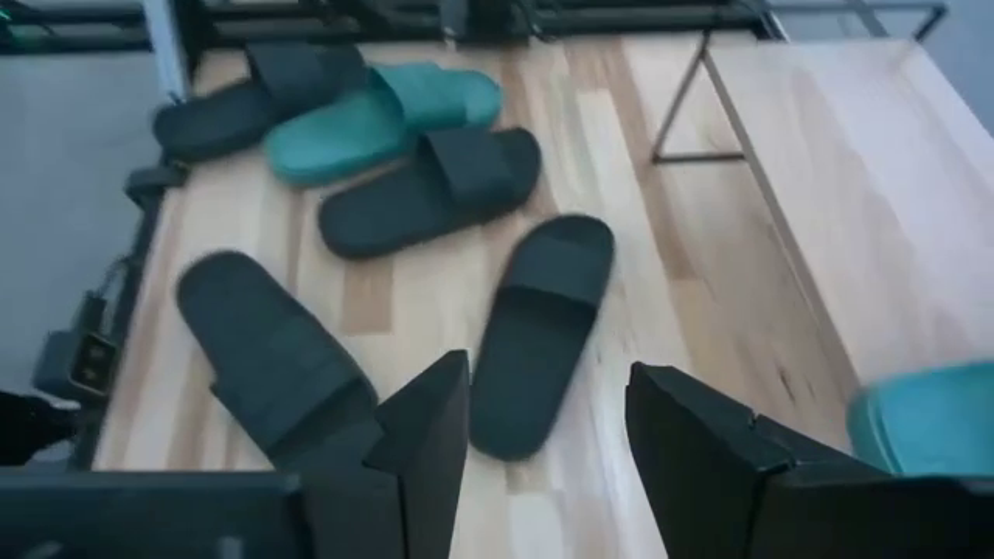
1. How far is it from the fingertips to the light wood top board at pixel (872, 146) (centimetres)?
40.9 centimetres
